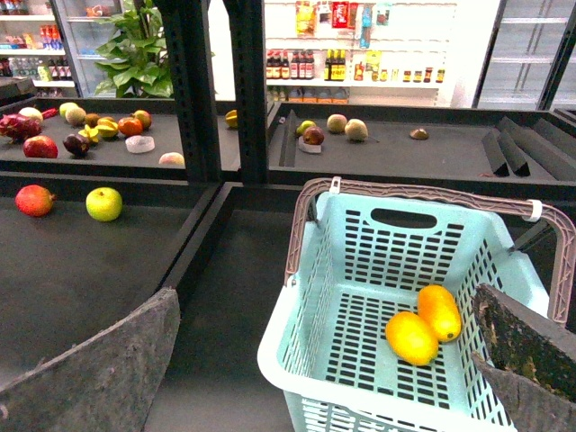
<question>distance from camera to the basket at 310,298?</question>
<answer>49.0 centimetres from the camera.</answer>
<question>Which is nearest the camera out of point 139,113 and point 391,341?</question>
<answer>Point 391,341, by the look of it.</answer>
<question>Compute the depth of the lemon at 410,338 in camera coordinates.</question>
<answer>Looks like 52.6 centimetres.</answer>
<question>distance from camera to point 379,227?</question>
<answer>That's 61.5 centimetres.</answer>
